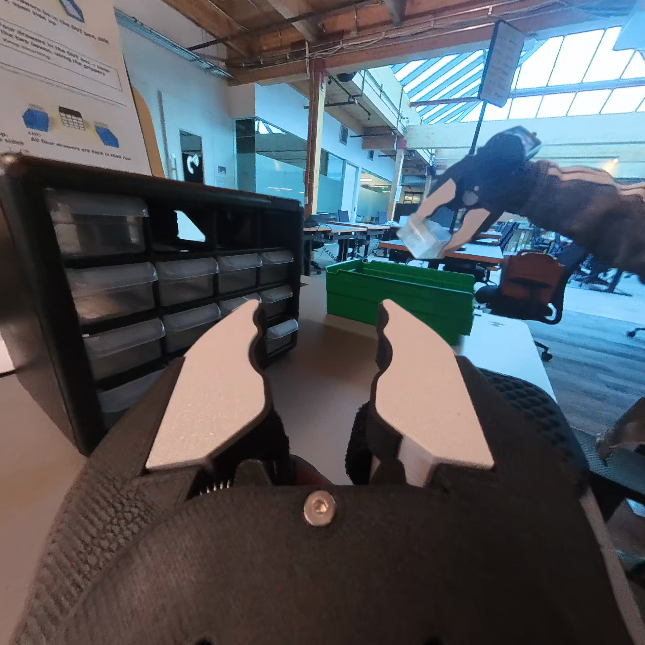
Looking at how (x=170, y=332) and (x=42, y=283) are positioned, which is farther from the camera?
(x=170, y=332)

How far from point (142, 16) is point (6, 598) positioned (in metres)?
5.834

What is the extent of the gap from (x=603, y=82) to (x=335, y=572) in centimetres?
667.9

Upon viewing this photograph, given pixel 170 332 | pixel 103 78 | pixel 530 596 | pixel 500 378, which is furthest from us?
pixel 103 78

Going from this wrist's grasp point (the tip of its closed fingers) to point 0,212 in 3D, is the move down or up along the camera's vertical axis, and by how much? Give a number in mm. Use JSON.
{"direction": "up", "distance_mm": 50}

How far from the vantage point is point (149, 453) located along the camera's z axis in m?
0.062

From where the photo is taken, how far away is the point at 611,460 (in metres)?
0.357

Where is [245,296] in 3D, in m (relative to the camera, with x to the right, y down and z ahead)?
(-0.089, -0.031, 0.315)

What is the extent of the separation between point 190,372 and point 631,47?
457.6 centimetres

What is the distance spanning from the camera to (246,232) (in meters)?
0.306

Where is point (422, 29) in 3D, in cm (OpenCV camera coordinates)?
(121.1, -356.7, 329.0)

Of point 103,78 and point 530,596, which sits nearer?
point 530,596

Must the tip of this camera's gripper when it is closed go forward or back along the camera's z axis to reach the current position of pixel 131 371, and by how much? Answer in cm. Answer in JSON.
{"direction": "forward", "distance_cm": 8.3}

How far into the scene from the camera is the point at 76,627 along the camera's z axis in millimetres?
38

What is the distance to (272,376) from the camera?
355 mm

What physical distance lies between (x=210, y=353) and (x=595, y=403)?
2.299m

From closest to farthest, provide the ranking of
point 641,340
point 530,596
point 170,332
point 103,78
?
point 530,596
point 170,332
point 103,78
point 641,340

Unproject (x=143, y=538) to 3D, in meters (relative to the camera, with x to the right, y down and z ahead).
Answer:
(-0.030, 0.037, 0.046)

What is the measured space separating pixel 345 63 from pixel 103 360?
5264mm

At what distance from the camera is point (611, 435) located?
1.153ft

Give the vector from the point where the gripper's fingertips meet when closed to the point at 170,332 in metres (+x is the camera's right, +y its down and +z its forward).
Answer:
(-0.134, 0.019, 0.095)

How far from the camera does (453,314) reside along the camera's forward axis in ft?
1.543

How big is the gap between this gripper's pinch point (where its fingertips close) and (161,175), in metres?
0.489

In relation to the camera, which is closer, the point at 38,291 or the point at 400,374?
the point at 400,374

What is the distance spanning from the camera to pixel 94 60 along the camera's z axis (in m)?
0.380

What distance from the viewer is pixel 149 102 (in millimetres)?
3952
